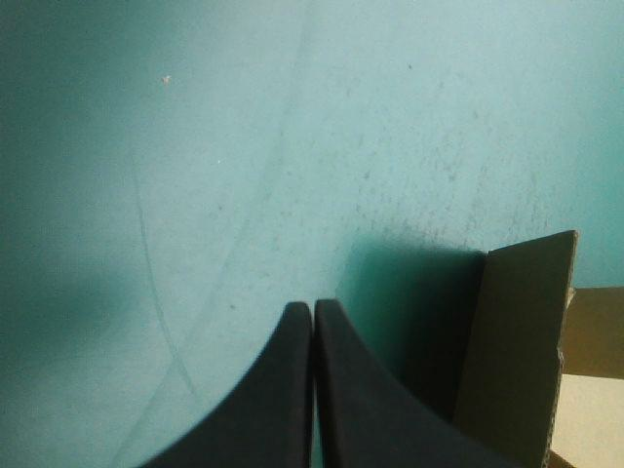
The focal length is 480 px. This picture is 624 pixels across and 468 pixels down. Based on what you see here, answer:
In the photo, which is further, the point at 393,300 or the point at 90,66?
the point at 393,300

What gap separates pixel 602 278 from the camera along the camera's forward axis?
41.6 cm

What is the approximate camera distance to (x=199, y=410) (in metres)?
0.232

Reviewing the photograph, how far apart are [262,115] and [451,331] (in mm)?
189

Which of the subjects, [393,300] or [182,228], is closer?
[182,228]

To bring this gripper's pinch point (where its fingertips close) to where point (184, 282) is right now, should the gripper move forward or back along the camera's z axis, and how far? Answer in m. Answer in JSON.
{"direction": "forward", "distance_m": 0.112}

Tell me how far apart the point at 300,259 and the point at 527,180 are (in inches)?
8.29

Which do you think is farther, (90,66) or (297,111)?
(297,111)

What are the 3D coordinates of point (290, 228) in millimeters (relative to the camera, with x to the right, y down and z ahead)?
(-10, 10, 264)

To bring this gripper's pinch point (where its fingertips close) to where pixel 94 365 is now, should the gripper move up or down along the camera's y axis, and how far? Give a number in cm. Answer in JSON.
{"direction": "down", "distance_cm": 3.5}

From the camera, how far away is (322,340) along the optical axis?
9.6cm

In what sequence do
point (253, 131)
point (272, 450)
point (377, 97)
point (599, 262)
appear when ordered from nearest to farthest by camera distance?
point (272, 450), point (253, 131), point (377, 97), point (599, 262)

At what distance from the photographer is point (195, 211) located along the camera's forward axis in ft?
0.778

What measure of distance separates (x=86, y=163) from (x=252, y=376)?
165mm

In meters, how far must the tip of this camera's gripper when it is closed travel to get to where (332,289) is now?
0.157

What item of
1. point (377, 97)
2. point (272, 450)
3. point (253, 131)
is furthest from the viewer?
point (377, 97)

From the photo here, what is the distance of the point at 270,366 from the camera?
0.086 meters

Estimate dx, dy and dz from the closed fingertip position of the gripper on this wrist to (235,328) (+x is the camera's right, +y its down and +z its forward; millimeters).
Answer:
(-38, 28, 123)

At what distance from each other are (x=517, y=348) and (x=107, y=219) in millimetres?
232

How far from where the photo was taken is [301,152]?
0.271 metres

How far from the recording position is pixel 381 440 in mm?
63

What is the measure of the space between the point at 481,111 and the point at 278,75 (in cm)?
16.6

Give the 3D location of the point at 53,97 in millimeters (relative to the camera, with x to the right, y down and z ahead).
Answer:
(-109, -48, 209)

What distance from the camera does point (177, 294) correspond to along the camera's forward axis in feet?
0.755

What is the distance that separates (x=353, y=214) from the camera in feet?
0.940

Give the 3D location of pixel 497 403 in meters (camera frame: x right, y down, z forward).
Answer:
(0.108, 0.111, 0.278)

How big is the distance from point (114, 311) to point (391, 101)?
203 mm
